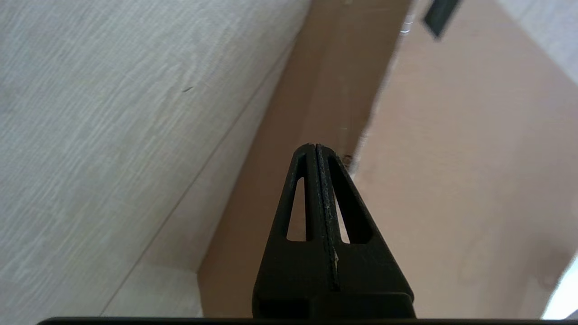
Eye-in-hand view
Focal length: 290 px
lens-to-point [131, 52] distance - 234 millimetres
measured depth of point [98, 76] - 234 millimetres
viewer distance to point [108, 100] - 240 millimetres
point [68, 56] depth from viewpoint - 225 millimetres
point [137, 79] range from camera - 240 millimetres
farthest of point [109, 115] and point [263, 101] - point [263, 101]
